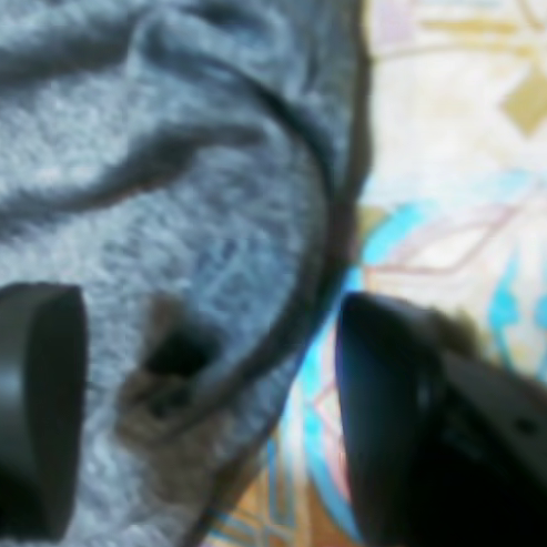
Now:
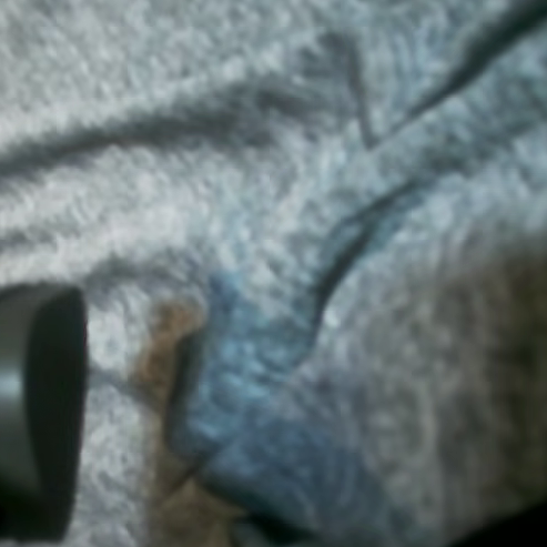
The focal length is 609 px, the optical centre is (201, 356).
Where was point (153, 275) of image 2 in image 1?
out of view
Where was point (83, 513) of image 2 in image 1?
out of view
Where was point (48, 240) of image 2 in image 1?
out of view
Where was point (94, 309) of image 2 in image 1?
out of view
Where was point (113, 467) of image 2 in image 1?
out of view
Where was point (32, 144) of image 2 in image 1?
out of view
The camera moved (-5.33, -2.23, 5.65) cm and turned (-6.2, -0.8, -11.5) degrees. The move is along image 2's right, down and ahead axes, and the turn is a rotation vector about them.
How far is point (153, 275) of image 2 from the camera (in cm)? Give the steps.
Same point in image 1: out of view, so can't triangulate
Depth ≈ 14.8 cm
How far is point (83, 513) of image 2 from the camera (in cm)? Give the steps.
Same point in image 1: out of view, so can't triangulate
Depth ≈ 17.6 cm
